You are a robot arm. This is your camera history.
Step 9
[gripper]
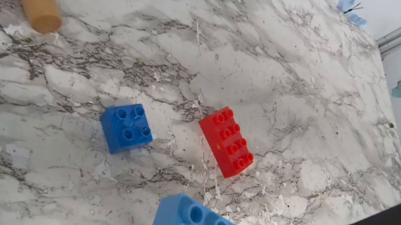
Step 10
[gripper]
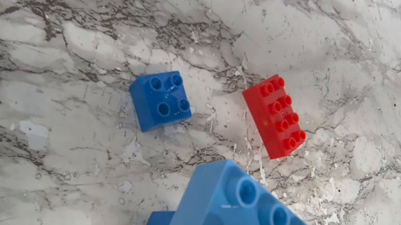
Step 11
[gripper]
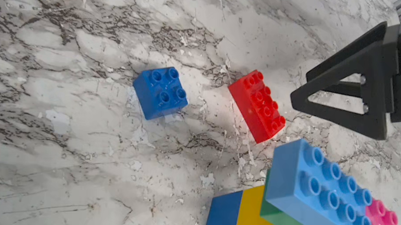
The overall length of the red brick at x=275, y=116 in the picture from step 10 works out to 0.063 m.
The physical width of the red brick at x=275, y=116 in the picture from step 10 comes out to 0.037 m.
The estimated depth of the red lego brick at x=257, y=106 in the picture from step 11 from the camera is 0.297 m.
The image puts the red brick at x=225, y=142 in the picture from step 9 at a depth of 0.308 m.
